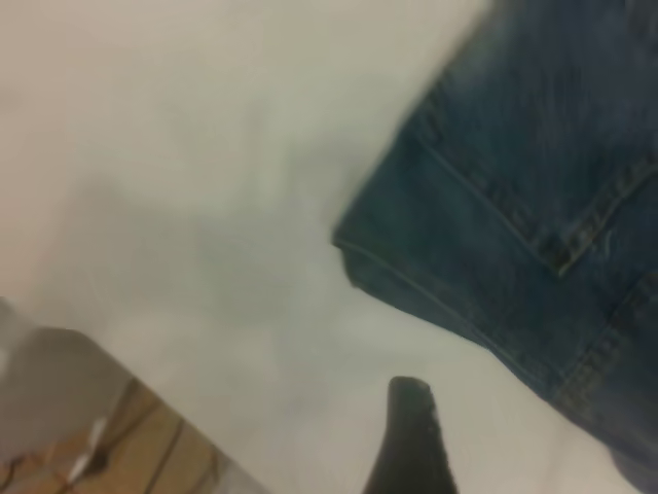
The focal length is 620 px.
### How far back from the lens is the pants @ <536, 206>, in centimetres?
37.4 centimetres

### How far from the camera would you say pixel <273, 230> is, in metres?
0.446 metres

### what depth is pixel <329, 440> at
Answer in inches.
17.1 inches

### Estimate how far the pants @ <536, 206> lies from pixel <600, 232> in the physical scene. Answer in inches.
1.5 inches

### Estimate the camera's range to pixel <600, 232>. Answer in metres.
0.363 metres

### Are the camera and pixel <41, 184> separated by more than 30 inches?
No

